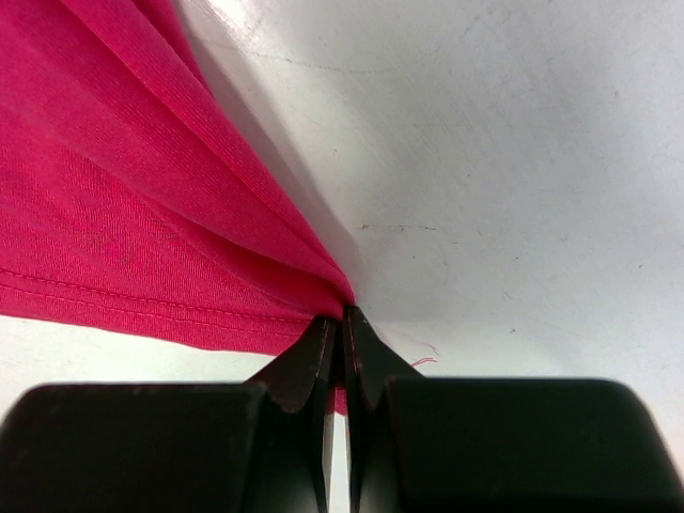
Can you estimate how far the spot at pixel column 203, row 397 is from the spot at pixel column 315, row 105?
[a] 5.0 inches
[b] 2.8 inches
b
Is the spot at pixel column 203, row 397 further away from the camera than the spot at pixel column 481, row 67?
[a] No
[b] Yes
a
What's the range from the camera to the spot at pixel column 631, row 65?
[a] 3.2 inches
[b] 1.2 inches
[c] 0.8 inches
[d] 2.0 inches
a
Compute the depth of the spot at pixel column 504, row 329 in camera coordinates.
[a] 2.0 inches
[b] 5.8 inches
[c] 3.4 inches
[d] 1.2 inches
b
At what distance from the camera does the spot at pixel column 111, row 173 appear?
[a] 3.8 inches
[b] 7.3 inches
a
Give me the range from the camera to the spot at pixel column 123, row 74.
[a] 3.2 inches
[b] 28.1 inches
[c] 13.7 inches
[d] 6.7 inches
a
